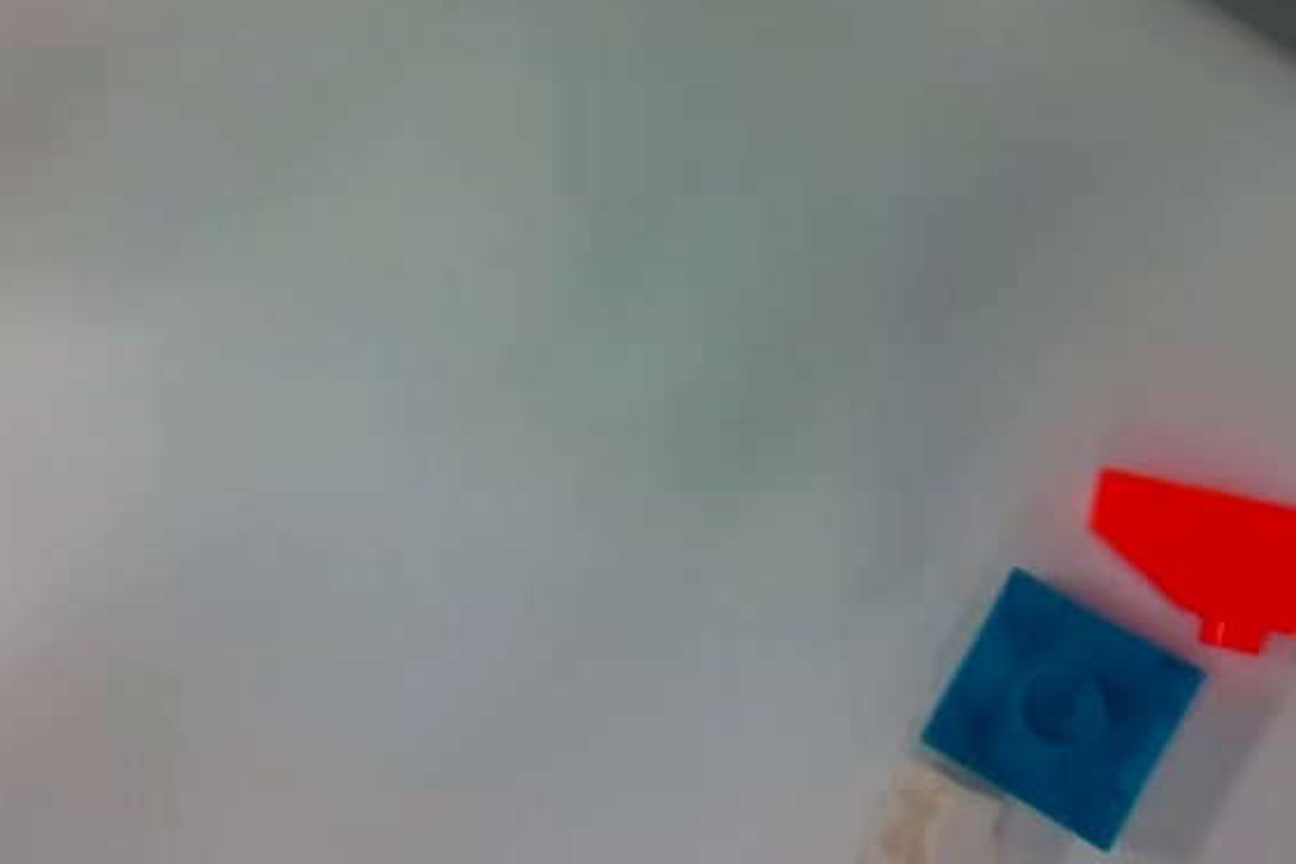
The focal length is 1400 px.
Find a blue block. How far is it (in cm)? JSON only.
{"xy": [1060, 707], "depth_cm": 22.0}
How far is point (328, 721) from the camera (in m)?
0.262
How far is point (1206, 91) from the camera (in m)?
0.239
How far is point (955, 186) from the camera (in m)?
0.249
